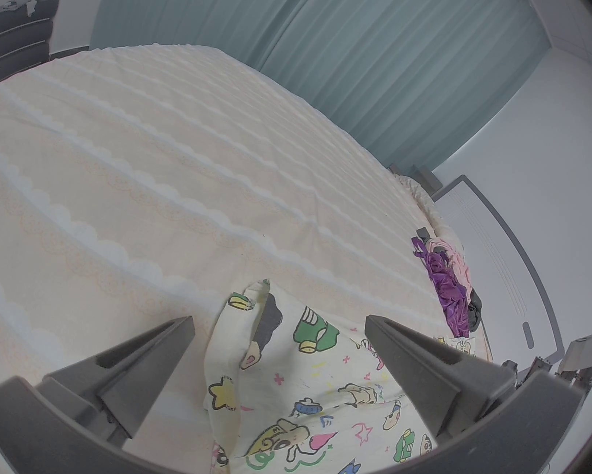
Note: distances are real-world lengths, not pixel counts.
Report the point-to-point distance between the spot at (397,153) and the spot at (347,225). Around 1584 mm.
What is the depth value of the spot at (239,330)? Around 127 mm.
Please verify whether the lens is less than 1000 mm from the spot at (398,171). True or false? False.
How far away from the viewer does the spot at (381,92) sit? Around 1092 mm.
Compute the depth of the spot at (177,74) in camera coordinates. Around 299 mm.
